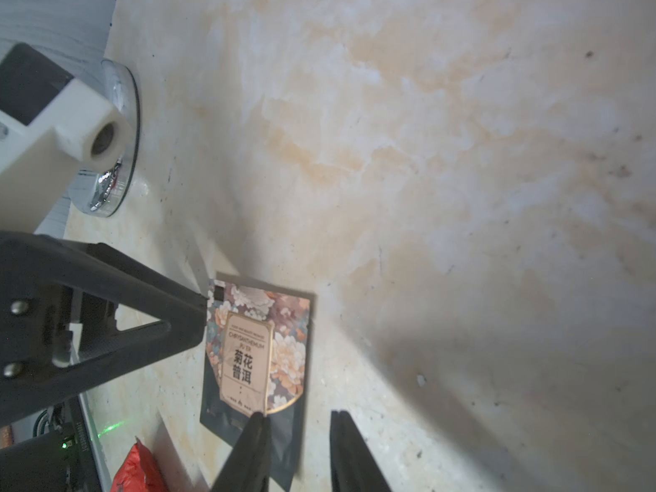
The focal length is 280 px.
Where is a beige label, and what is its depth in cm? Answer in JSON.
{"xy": [249, 333], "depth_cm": 16.2}
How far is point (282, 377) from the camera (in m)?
0.15
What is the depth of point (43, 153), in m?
0.12
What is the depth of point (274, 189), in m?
0.15
